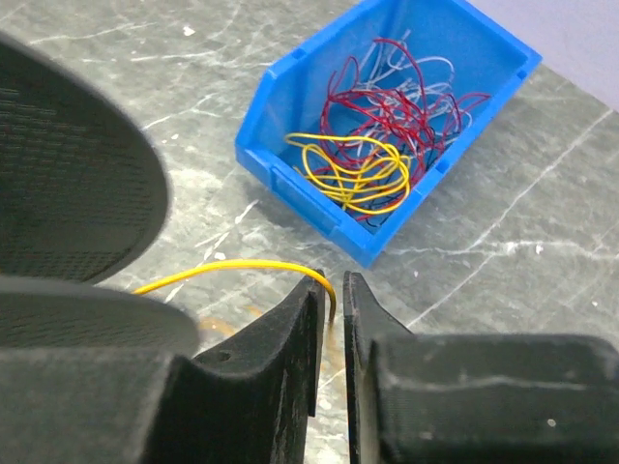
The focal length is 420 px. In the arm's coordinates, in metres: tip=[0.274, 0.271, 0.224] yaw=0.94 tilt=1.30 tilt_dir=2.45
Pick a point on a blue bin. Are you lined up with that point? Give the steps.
Blue bin: at (456, 34)
Spot straight below the gripper: (292, 360)
Offset right in the image ≈ 0.134 m
Offset up in the image ≈ 0.296 m
Image right, in the arm's axes = (cos(yaw), sin(yaw)) = (cos(0.94), sin(0.94)) = (0.590, 0.808)
Image up, in the arm's axes = (-sin(yaw), cos(yaw)) = (-0.808, 0.590)
Move = offset right · image right + offset up · image up = 0.134 · (0.590, 0.808) + 0.296 · (-0.808, 0.590) = (-0.160, 0.283) m
Goal = tip + move = (0.274, 0.271) + (-0.160, 0.283) = (0.114, 0.554) m
Length of the move = √((-0.160)² + 0.283²) = 0.325 m
Lined up (within 0.02 m)? 0.325 ≥ 0.02, so no
